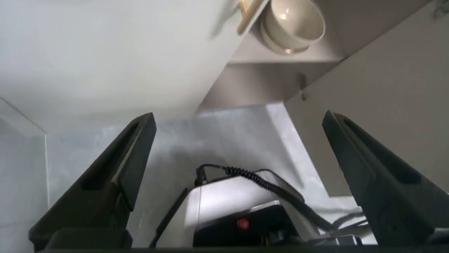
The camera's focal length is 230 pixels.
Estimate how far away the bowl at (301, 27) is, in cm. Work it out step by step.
Actual size ≈ 14.7 cm
Edges: (262, 27), (325, 27)
Apparent size = 325 − 262 = 63 px
Distance = focal length × actual size / apparent size = 230 × 14.7 / 63 = 53.7 cm
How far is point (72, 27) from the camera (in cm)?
23.4
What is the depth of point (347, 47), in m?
0.620
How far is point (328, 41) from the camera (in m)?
0.619
